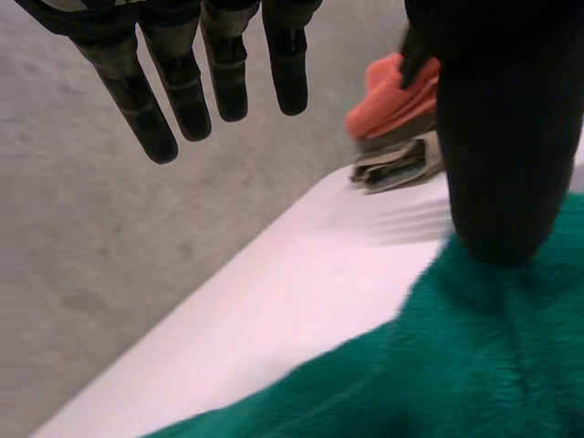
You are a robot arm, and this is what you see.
[INFO] pixel 296,290 ↔ pixel 406,78 distance (cm): 25.7
[INFO] pixel 74,212 observed depth (cm): 55.8
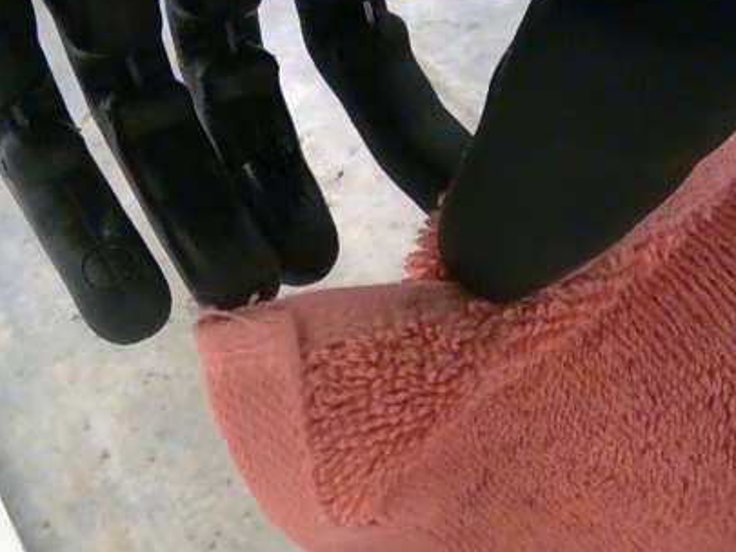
[INFO] pixel 384,178 ↔ pixel 415,46 distance (cm): 15.7
[INFO] pixel 169,356 observed depth (cm): 63.8
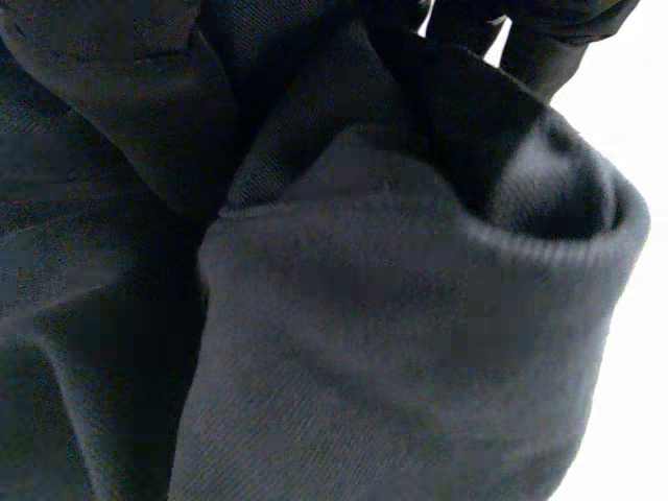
[INFO] pixel 638,409 ↔ pixel 633,416 distance (cm): 1.4
[INFO] pixel 591,479 observed depth (cm): 49.9
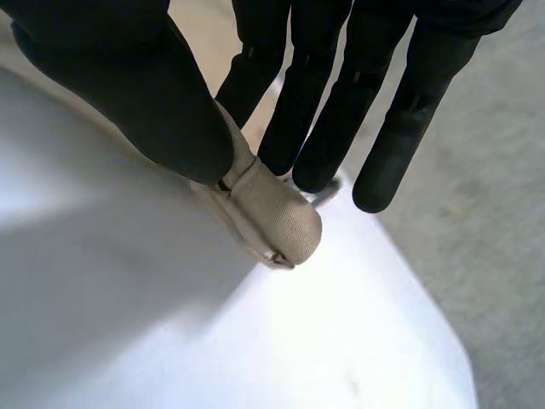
[INFO] pixel 334,212 ↔ pixel 398,336 distance (cm): 17.5
[INFO] pixel 334,212 observed depth (cm): 47.3
